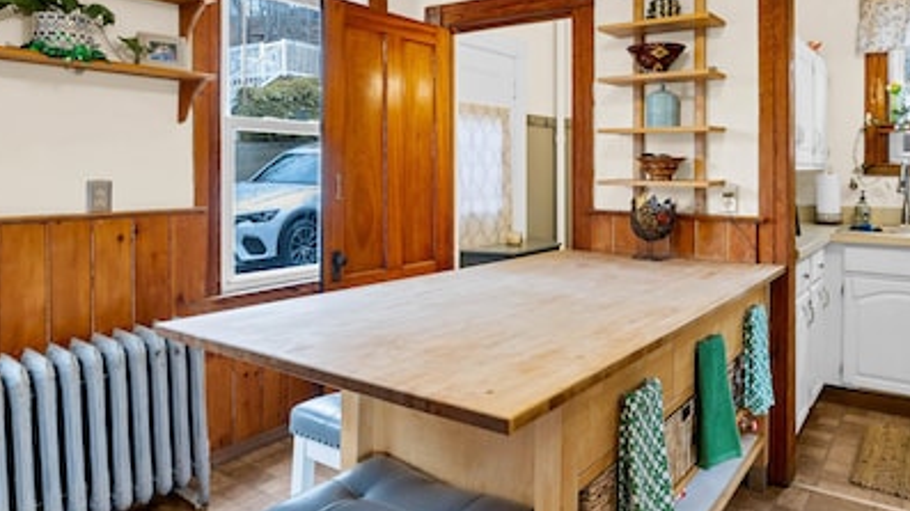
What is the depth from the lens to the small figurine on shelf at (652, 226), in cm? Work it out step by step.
Edges: (652, 193), (652, 260)
Actual span parallel to the image plane ≈ 28.2 cm
Apparent span = 260 - 193 = 67 px
Focal length ≈ 650 px
Distance from the camera = focal length × actual span / apparent span = 650 × 28.2 / 67 = 273.6 cm
